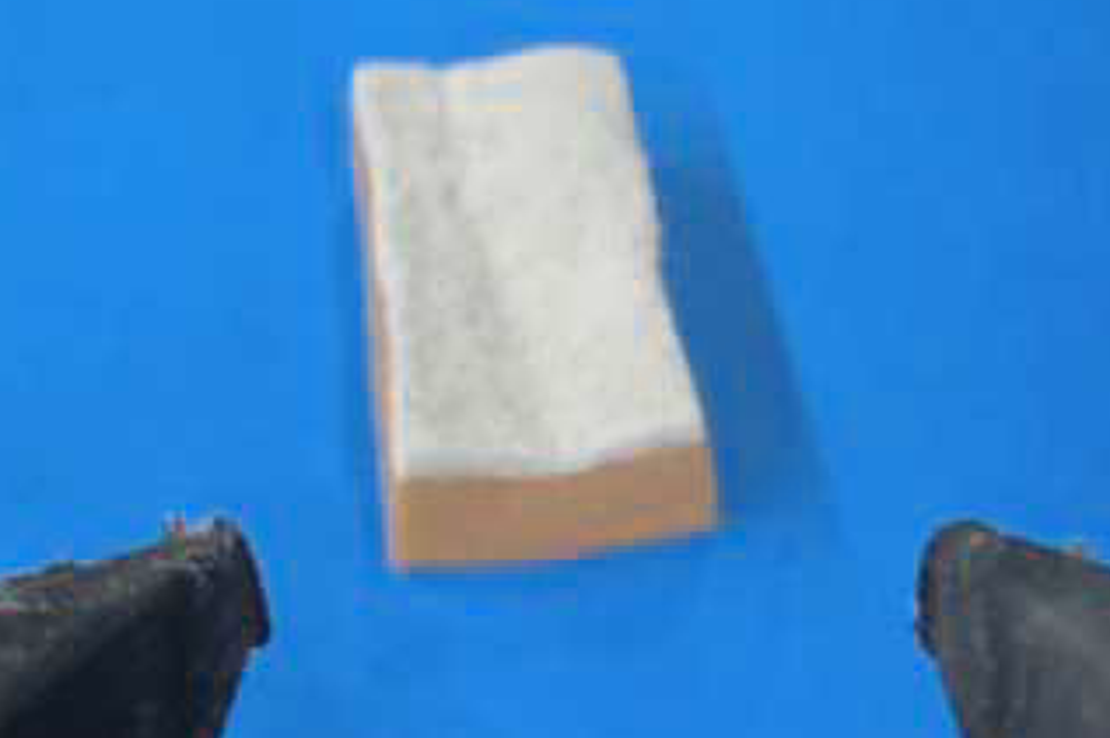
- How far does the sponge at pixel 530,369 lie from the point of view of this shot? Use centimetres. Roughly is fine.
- about 41 cm
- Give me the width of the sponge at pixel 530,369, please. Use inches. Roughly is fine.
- about 2 in
